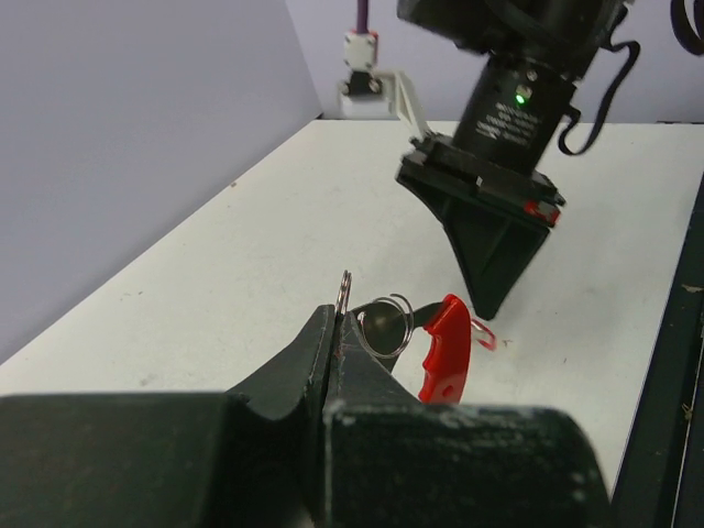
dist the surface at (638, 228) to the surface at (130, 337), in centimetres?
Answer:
61.0 centimetres
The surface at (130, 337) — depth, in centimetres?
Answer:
55.6 centimetres
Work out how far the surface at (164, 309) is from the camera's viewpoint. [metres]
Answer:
0.581 metres
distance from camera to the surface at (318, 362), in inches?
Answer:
3.8 inches
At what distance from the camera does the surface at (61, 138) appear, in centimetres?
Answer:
59.8 centimetres
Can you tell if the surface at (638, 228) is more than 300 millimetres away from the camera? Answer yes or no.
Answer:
yes
